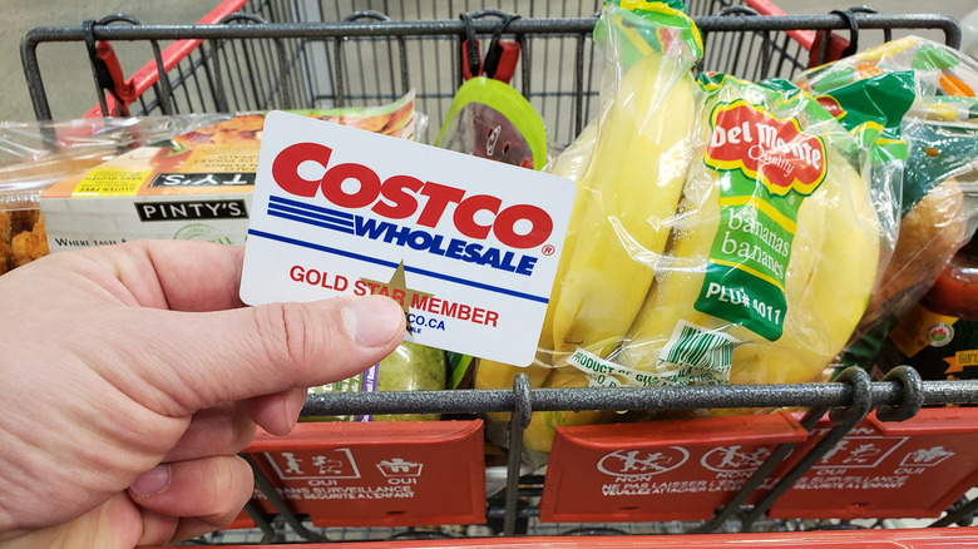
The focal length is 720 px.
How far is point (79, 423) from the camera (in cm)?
22.7
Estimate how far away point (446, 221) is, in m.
0.25
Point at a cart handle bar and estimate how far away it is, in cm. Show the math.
Pixel: (434, 29)
Endpoints: (20, 44), (953, 21)
Apparent size = sqrt((953 - 20)^2 + (44 - 21)^2) = 933 px
Physical size: about 60.3 cm
Distance = focal length * physical size / apparent size = 720 * 60.3 / 933 = 46.5 cm
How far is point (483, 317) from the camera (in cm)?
26.1
